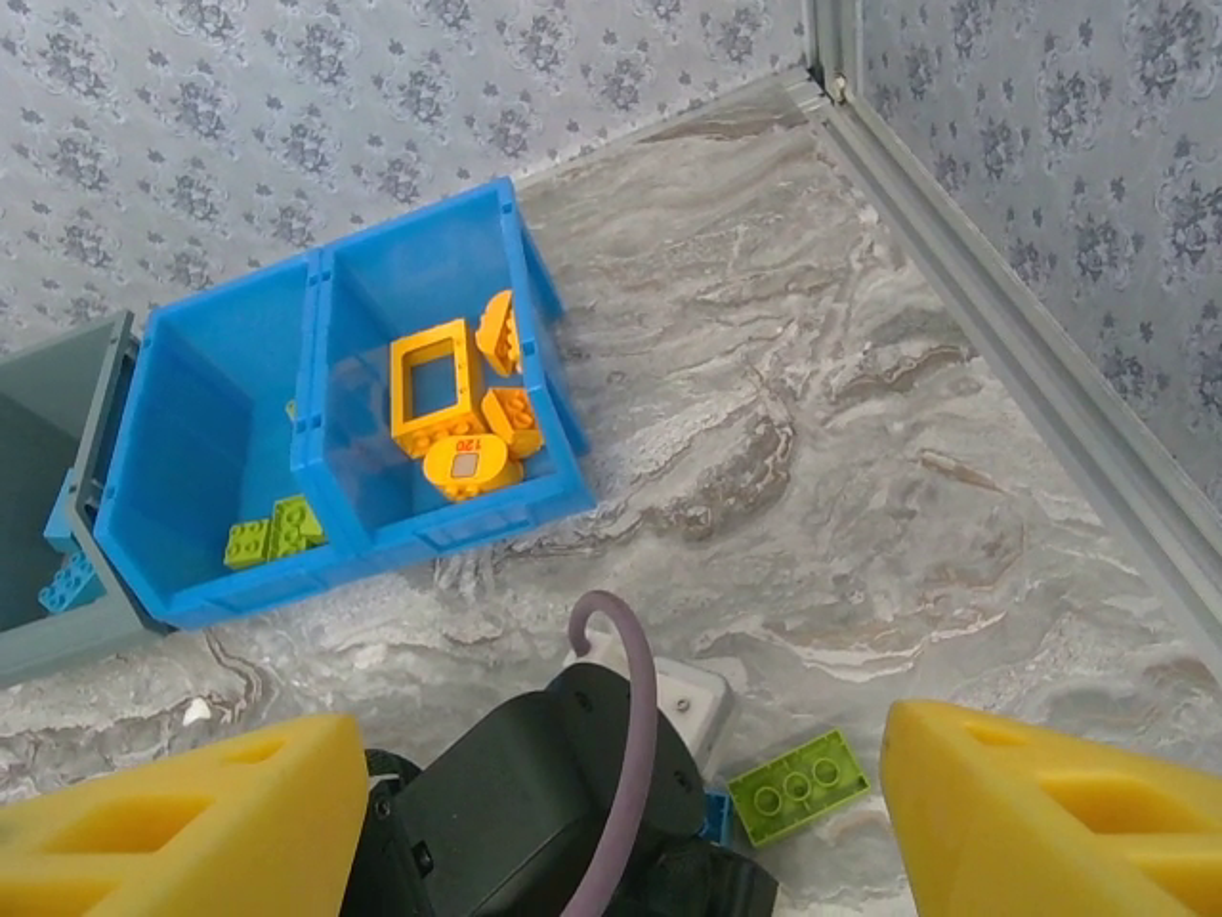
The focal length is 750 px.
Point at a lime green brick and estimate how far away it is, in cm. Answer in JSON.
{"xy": [816, 778], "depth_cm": 36.3}
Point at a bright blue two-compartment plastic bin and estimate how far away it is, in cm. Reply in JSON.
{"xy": [210, 449], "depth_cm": 58.5}
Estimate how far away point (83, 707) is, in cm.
53.8
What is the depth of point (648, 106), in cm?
72.0
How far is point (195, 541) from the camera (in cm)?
53.7
